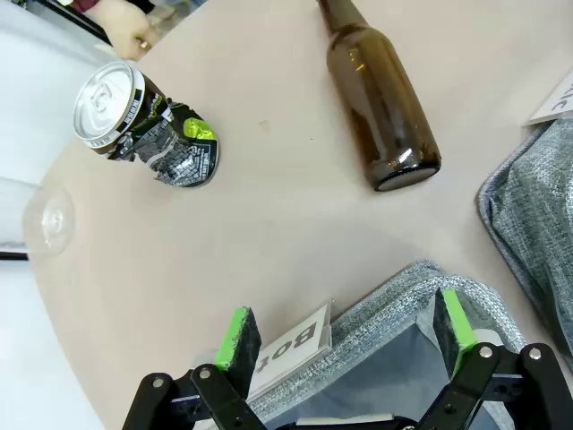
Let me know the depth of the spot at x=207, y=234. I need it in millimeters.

Approximately 286 mm

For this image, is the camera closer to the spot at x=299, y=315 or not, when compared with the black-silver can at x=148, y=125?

No

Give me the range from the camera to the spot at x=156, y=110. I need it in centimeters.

Approximately 19.0 cm

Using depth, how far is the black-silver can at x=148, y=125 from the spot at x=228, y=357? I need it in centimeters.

Approximately 15.6 cm

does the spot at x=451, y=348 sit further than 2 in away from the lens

Yes

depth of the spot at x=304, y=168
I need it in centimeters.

Approximately 26.5 cm

